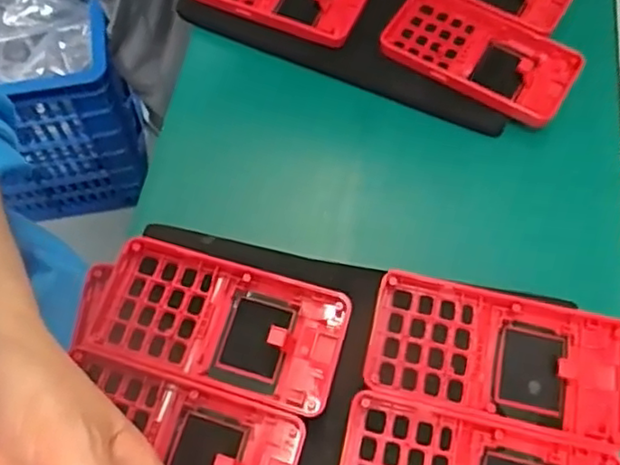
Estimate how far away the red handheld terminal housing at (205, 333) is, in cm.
31.3
